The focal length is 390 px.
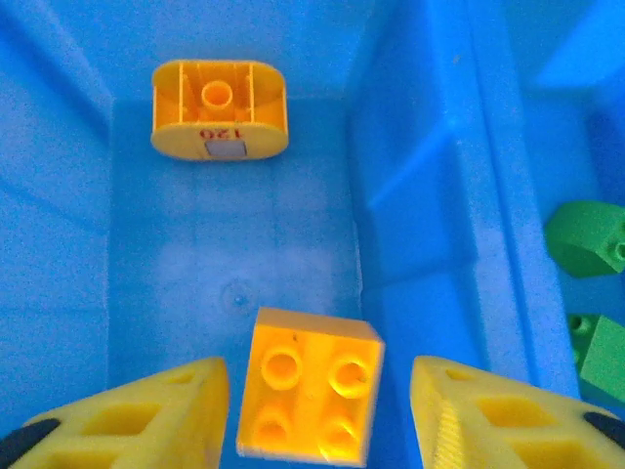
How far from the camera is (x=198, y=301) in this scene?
0.19 meters

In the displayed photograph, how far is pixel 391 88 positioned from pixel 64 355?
161 mm

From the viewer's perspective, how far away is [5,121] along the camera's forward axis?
121 mm

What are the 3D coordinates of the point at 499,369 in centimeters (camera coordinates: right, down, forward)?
(4.4, 3.2, 8.9)

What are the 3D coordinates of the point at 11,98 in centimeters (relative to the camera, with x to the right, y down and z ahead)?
(-9.8, -4.4, 12.4)

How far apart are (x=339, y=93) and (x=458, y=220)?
0.453 ft

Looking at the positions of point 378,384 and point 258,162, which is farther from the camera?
point 258,162

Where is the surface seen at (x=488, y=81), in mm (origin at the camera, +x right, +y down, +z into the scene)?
(48, -42, 105)

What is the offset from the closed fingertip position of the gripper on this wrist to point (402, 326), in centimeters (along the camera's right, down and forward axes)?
(3.2, 0.0, 5.0)

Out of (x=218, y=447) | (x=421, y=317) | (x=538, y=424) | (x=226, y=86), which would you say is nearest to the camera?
(x=538, y=424)

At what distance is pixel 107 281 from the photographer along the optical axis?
0.18 meters

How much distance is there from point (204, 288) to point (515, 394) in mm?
151

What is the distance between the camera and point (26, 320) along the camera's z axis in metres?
0.13

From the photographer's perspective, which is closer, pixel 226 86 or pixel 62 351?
pixel 62 351

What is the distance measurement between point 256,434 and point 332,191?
0.452 feet

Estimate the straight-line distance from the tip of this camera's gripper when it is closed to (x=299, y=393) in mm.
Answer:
6

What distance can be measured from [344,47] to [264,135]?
0.189 feet

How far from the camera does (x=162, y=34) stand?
16.3cm

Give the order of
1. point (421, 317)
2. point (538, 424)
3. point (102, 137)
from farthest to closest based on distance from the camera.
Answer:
1. point (102, 137)
2. point (421, 317)
3. point (538, 424)

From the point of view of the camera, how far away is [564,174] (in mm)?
227

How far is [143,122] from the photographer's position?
0.20 metres

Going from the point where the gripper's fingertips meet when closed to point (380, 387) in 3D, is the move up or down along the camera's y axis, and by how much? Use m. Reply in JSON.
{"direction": "down", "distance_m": 0.034}

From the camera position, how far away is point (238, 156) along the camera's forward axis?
196 mm

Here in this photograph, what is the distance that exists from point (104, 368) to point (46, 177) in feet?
0.30

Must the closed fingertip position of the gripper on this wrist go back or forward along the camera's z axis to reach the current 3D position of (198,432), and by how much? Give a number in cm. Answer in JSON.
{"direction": "back", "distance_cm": 2.0}

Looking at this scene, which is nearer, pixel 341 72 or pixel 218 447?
pixel 218 447

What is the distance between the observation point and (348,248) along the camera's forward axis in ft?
0.66
